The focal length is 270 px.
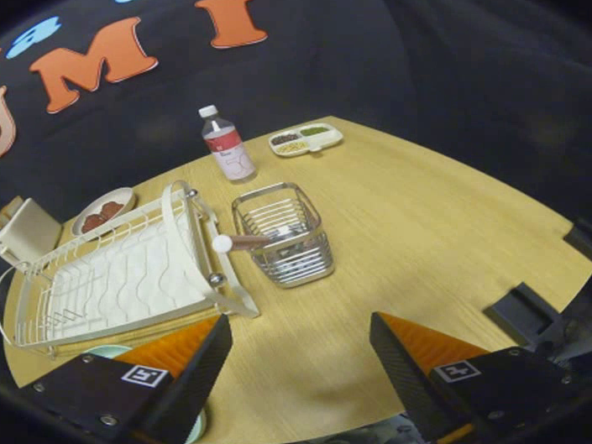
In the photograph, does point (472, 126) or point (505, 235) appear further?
point (472, 126)

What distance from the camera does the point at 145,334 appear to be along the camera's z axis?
0.260m

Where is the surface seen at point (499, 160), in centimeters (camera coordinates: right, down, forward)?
(62.6, -21.4, 63.3)

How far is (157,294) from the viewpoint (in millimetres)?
308

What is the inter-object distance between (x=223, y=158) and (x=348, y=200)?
0.249 m

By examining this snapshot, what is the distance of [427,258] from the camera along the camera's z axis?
0.913 feet

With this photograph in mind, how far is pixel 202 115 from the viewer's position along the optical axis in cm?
42.1

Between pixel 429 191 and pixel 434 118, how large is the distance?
0.620m

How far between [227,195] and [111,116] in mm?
471

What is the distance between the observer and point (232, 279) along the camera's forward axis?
295 mm

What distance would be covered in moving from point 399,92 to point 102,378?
1.041m

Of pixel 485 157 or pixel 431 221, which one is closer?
pixel 431 221

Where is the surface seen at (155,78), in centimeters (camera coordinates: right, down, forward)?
(-37.1, -44.0, 54.8)

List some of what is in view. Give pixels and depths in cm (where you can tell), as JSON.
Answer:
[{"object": "bottle", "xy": [227, 144], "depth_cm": 45.9}, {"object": "white box", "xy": [26, 232]}, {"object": "divided tray", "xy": [306, 138], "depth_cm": 58.6}, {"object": "wooden table", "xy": [417, 248], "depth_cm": 29.2}, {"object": "small dish", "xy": [105, 210], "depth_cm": 53.9}, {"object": "spoon", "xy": [242, 242], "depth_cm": 20.6}]

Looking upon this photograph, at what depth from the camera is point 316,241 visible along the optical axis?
0.256 m

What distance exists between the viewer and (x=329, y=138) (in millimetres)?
559

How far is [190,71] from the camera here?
0.577 m

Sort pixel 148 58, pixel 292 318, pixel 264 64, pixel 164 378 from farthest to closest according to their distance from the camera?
pixel 264 64 → pixel 148 58 → pixel 292 318 → pixel 164 378
